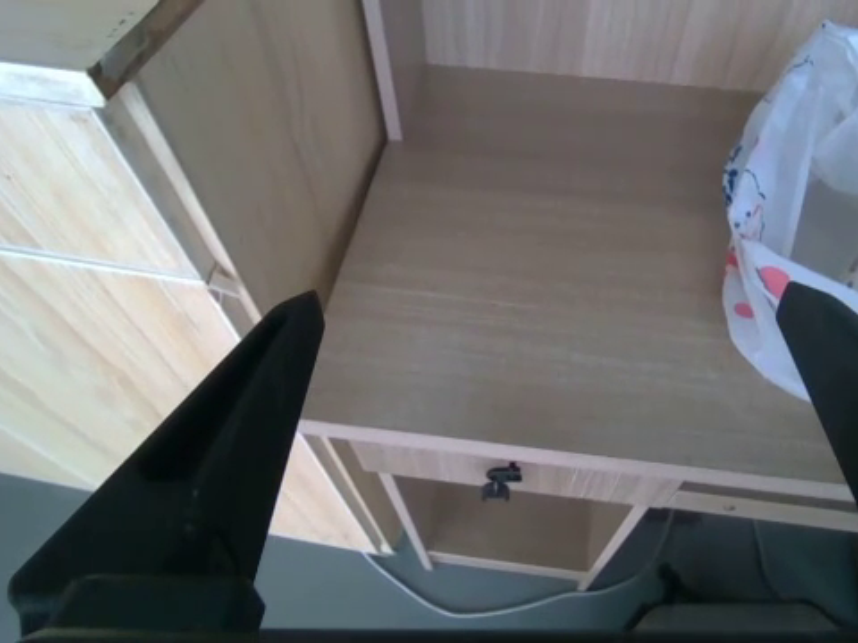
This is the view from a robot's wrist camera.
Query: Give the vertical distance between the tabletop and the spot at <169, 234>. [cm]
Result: It's 14.9 centimetres up.
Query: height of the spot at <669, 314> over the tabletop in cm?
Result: It's 0.0 centimetres up.
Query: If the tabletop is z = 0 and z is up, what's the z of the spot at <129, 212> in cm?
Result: Its height is 16.4 centimetres.
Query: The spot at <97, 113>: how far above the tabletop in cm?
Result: Its height is 23.0 centimetres.
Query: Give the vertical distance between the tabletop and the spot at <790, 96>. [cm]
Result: It's 11.3 centimetres up.
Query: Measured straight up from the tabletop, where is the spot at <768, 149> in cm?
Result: It's 9.0 centimetres up.
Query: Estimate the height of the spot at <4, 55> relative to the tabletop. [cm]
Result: It's 25.1 centimetres up.
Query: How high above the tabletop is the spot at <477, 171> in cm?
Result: Its height is 0.0 centimetres.
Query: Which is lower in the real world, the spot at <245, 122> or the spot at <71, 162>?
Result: The spot at <245, 122> is lower.
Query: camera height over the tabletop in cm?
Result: It's 40.3 centimetres up.
